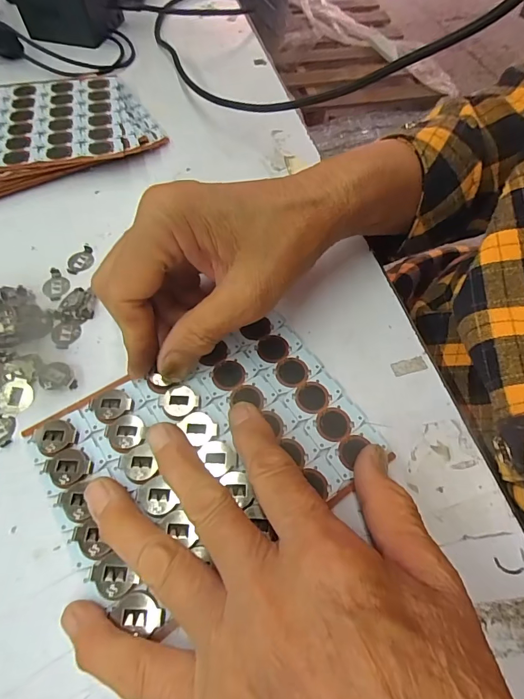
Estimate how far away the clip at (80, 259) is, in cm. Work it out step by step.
Endpoints: (67, 271), (93, 251)
Real span: about 2.1 cm
Span in pixels = sqrt((93 - 67)^2 + (271 - 251)^2) = 33 px
Focal length: about 400 px
Depth = focal length * real span / span in pixels = 400 * 2.1 / 33 = 25.5 cm
